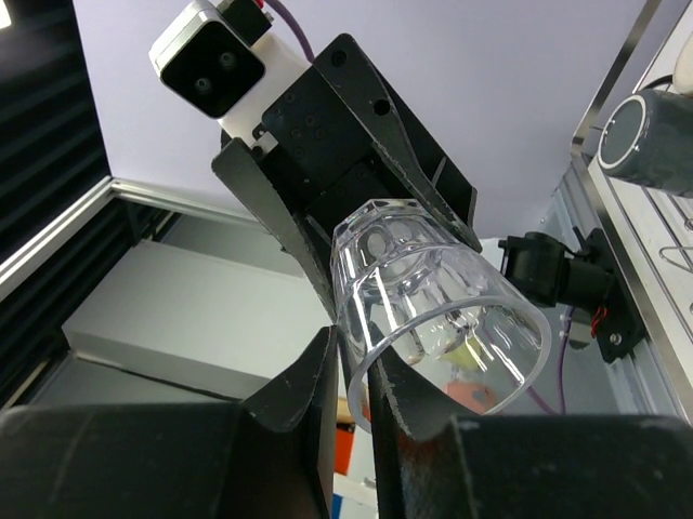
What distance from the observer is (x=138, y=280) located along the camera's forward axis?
2.929 m

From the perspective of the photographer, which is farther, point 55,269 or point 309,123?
point 55,269

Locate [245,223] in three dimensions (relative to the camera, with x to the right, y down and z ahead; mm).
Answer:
(-245, -96, 951)

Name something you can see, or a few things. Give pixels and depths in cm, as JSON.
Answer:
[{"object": "rack", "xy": [639, 254], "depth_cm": 51.0}, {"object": "dark grey-green mug", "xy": [648, 135], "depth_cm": 37.2}]

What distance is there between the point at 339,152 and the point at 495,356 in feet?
0.406

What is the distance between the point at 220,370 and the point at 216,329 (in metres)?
0.289

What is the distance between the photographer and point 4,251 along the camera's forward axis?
2.115 metres

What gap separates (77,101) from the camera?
2.314 metres

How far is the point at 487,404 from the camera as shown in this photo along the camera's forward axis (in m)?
0.149

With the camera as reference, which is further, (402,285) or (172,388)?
(172,388)

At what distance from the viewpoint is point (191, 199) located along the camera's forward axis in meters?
0.947

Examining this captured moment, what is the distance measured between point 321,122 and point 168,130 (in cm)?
74.0

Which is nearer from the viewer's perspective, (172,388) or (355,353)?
(355,353)

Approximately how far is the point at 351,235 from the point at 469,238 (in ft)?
0.143

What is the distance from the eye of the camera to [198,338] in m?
2.654

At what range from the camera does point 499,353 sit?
152 millimetres

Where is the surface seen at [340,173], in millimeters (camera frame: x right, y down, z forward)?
(-8, -47, 217)

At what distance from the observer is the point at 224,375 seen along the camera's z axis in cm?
258.3
